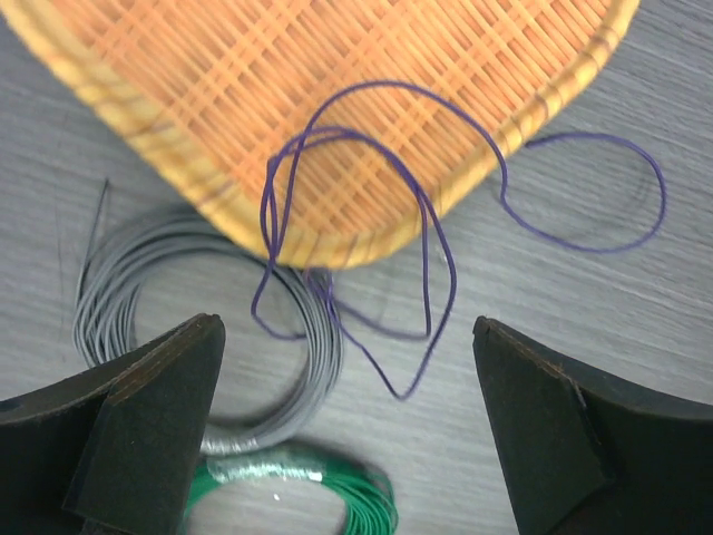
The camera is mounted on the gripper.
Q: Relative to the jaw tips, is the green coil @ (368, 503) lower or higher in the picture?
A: lower
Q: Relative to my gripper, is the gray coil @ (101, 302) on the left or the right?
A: left
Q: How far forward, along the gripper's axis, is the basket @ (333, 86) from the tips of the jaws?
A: 8.4 cm
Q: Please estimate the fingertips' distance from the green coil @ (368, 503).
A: 13.5 cm
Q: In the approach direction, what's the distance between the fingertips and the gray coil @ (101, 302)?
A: 3.2 cm
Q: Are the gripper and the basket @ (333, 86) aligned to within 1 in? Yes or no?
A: no
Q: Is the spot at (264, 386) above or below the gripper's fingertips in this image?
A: below
